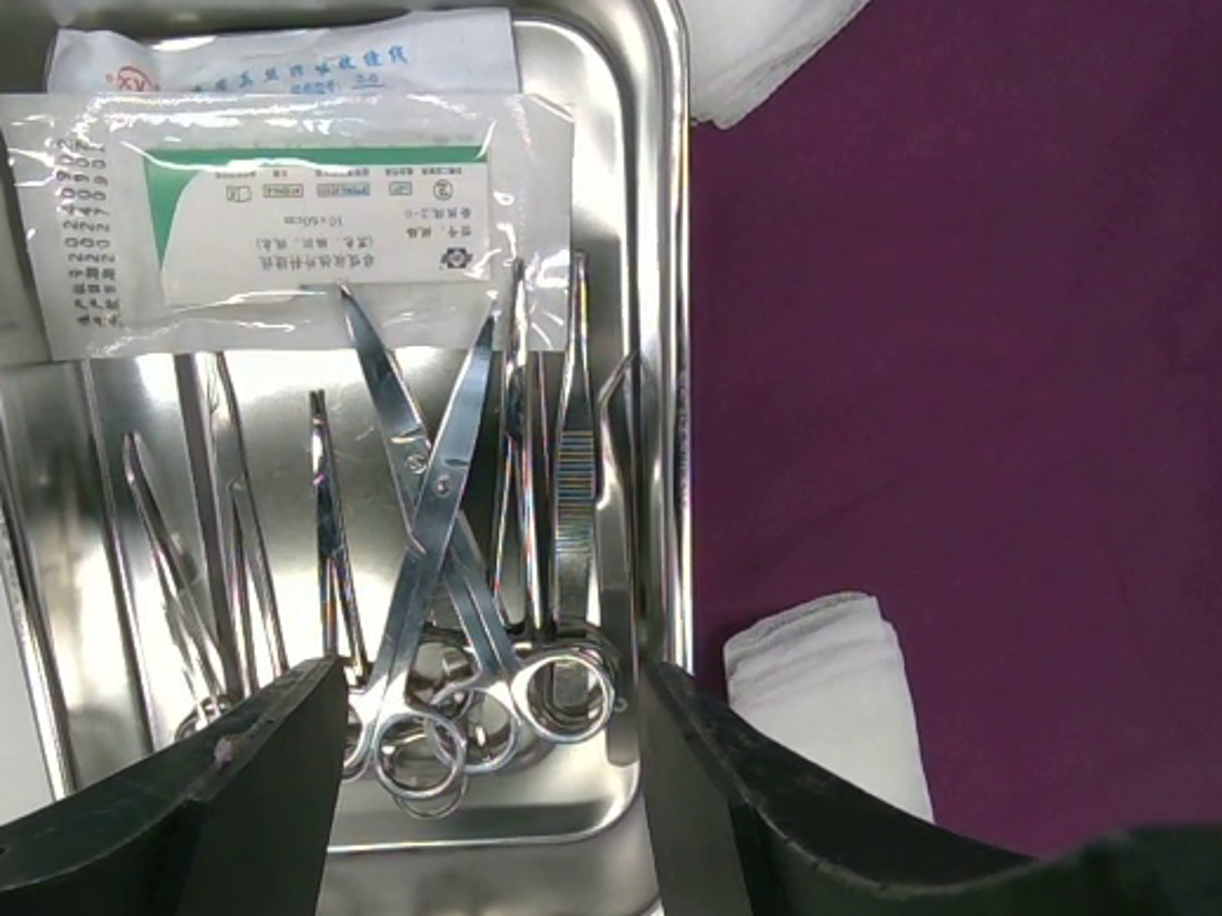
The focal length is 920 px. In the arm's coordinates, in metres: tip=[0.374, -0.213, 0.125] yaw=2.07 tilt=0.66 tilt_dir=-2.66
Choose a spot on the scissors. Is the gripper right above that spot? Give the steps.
Scissors: pixel (509, 679)
Going straight down, the gripper lands at: (496, 549)
Gap right in the picture ≈ 0.004 m
Gap up in the picture ≈ -0.036 m
Picture right, in the arm's axes = (cos(yaw), sin(yaw)) = (cos(2.07), sin(2.07)) = (-0.479, 0.878)
Picture up, in the arm's axes = (-sin(yaw), cos(yaw)) = (-0.878, -0.479)
Move = gap right × picture right + gap up × picture up = 0.004 × (-0.479, 0.878) + (-0.036) × (-0.878, -0.479) = (0.030, 0.021) m
New position = tip + move = (0.374, -0.213) + (0.030, 0.021) = (0.404, -0.192) m
Length of the move = √(0.030² + 0.021²) = 0.037 m
Lined up (within 0.02 m)? 0.037 ≥ 0.02, so no
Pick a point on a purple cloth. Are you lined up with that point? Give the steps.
Purple cloth: pixel (980, 309)
Going straight down, the gripper lands at: (496, 549)
Gap right in the picture ≈ 0.127 m
Gap up in the picture ≈ 0.062 m
Picture right, in the arm's axes = (cos(yaw), sin(yaw)) = (cos(2.07), sin(2.07)) = (-0.479, 0.878)
Picture up, in the arm's axes = (-sin(yaw), cos(yaw)) = (-0.878, -0.479)
Move = gap right × picture right + gap up × picture up = 0.127 × (-0.479, 0.878) + 0.062 × (-0.878, -0.479) = (-0.115, 0.082) m
New position = tip + move = (0.374, -0.213) + (-0.115, 0.082) = (0.259, -0.131) m
Length of the move = √((-0.115)² + 0.082²) = 0.141 m
Lined up (within 0.02 m)? 0.141 ≥ 0.02, so no
